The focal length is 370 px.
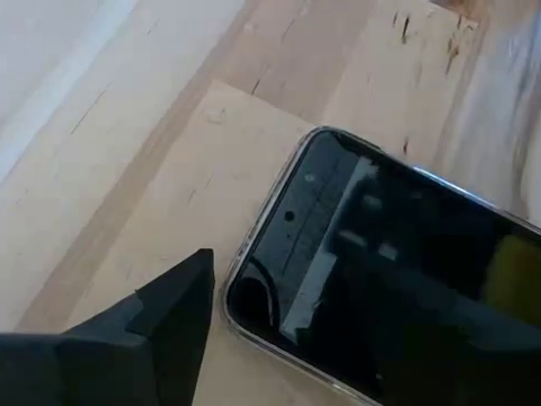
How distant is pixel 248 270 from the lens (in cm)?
10.9

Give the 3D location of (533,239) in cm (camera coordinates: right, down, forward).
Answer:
(8.3, 1.2, 12.1)

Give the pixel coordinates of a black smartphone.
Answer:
[410,281]

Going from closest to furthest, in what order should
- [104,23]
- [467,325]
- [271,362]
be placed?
[467,325]
[271,362]
[104,23]

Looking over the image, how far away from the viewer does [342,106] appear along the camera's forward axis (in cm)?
13.4

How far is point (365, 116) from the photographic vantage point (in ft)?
0.439

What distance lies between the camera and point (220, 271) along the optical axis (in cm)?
11.0

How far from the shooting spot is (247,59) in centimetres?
13.4

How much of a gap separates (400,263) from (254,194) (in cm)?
4.9

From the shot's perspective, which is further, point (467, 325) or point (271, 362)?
point (271, 362)

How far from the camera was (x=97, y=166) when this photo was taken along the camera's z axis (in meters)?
0.113

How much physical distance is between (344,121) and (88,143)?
0.087 metres

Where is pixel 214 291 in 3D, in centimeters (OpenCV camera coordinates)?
(-1.7, 2.6, 10.8)

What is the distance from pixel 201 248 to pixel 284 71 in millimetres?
73

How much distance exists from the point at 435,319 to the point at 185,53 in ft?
0.378

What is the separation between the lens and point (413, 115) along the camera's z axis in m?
0.137

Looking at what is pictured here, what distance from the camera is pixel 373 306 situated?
0.281 ft
